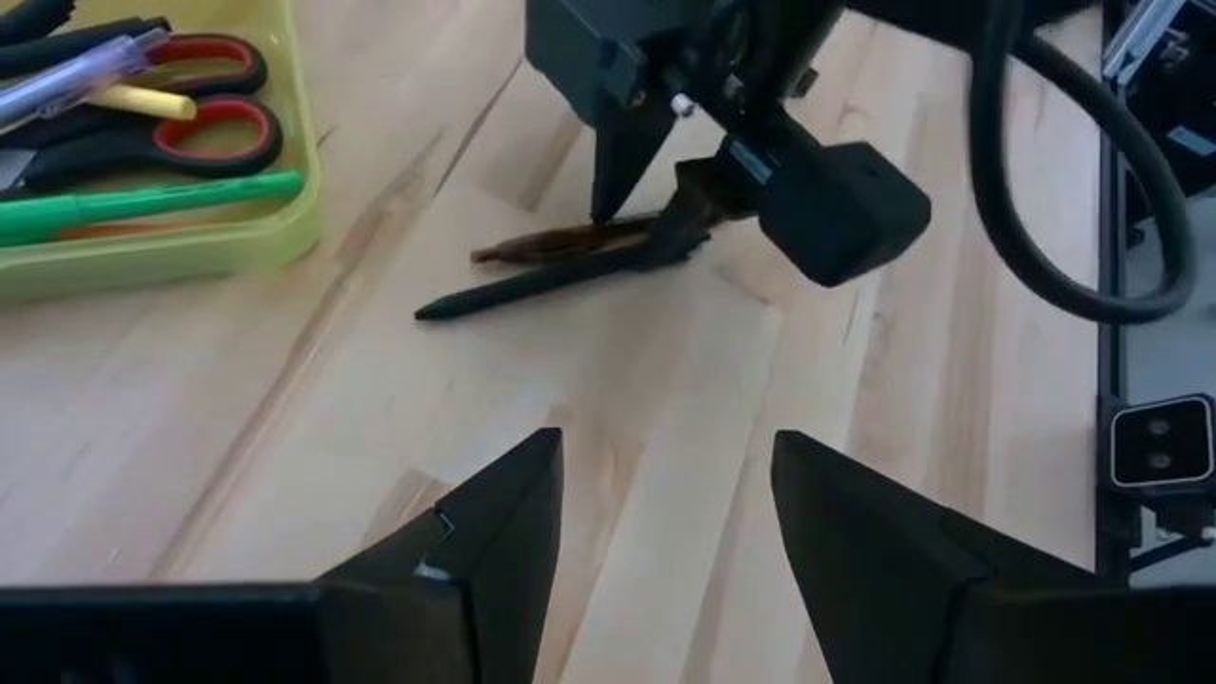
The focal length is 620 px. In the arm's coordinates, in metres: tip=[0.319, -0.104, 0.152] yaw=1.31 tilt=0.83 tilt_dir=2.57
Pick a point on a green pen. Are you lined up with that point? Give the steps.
Green pen: pixel (35, 219)
Where the gripper would land, going straight down: (520, 549)
Offset right in the picture ≈ -0.180 m
Offset up in the picture ≈ 0.099 m
Picture right, in the arm's axes = (cos(yaw), sin(yaw)) = (cos(1.31), sin(1.31)) = (0.258, 0.966)
Picture up, in the arm's axes = (-sin(yaw), cos(yaw)) = (-0.966, 0.258)
Move = offset right × picture right + offset up × picture up = -0.180 × (0.258, 0.966) + 0.099 × (-0.966, 0.258) = (-0.142, -0.148) m
Goal = tip + move = (0.319, -0.104) + (-0.142, -0.148) = (0.177, -0.252) m
Distance to move = √((-0.142)² + (-0.148)²) = 0.205 m
Lined up (within 0.02 m)? 0.205 ≥ 0.02, so no
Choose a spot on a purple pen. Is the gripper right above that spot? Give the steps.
Purple pen: pixel (48, 94)
Where the gripper would land, going straight down: (520, 549)
Offset right in the picture ≈ -0.190 m
Offset up in the picture ≈ 0.150 m
Picture right, in the arm's axes = (cos(yaw), sin(yaw)) = (cos(1.31), sin(1.31)) = (0.258, 0.966)
Picture up, in the arm's axes = (-sin(yaw), cos(yaw)) = (-0.966, 0.258)
Move = offset right × picture right + offset up × picture up = -0.190 × (0.258, 0.966) + 0.150 × (-0.966, 0.258) = (-0.194, -0.145) m
Goal = tip + move = (0.319, -0.104) + (-0.194, -0.145) = (0.125, -0.249) m
Distance to move = √((-0.194)² + (-0.145)²) = 0.242 m
Lined up (within 0.02 m)? 0.242 ≥ 0.02, so no
